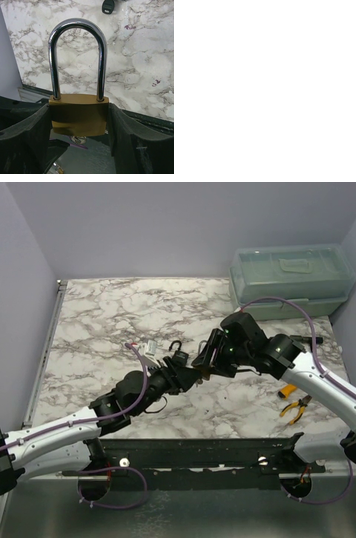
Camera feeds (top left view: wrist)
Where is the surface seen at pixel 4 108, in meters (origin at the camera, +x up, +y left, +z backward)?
(-0.027, 0.107, -0.182)

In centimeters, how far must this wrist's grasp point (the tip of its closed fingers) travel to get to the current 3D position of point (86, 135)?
3.1

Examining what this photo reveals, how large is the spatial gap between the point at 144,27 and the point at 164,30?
0.127 ft

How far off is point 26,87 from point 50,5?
406 mm

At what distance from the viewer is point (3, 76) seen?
2.155ft

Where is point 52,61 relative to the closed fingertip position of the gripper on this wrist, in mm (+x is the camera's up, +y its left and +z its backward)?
(41, 23, 36)

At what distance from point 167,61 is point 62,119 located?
24.8 centimetres

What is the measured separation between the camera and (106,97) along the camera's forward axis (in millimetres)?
142

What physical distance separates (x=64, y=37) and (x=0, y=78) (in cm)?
41.8

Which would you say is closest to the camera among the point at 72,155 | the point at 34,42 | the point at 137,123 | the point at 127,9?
the point at 137,123

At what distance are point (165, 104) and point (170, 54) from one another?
11.1 cm

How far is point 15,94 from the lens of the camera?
0.717 meters

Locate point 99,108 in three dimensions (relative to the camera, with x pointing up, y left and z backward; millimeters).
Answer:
(-20, -12, -133)

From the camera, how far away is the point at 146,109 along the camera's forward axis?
347 millimetres

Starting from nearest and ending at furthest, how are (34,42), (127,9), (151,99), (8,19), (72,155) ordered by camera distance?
1. (127,9)
2. (151,99)
3. (34,42)
4. (8,19)
5. (72,155)

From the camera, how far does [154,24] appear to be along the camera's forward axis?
27.2cm

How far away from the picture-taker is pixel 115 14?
309 millimetres

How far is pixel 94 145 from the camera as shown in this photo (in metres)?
0.519

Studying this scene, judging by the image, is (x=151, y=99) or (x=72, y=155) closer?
(x=151, y=99)

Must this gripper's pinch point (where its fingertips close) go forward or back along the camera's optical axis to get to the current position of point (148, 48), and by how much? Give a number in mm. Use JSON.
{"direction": "forward", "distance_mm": 146}

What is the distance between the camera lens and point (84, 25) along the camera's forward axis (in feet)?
0.318

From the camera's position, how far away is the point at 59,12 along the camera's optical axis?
0.395 meters

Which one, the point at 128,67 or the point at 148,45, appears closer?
the point at 148,45

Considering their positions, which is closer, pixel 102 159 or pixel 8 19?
pixel 102 159

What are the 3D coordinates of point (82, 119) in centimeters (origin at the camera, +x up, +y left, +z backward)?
(-3.2, 0.4, -13.8)

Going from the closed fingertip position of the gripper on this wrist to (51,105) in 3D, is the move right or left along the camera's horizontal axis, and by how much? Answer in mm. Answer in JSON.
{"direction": "left", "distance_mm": 28}
